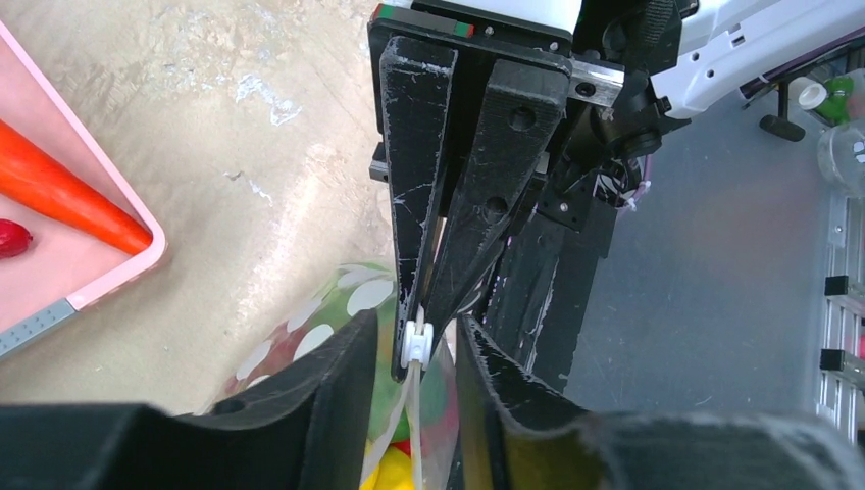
Would moving the gripper 7.8 centimeters in its pointing direction leave it still before the pink basket at (70, 270)? Return JSON.
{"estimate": true}
Would moving the gripper 10 centimeters in its pointing direction leave it still before the carrot at (37, 183)? Return JSON.
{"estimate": true}
teleop check: sideways distance from claw to the carrot at (37, 183), in centimeters? Return JSON. Use signs: + is right.
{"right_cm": -27.8}
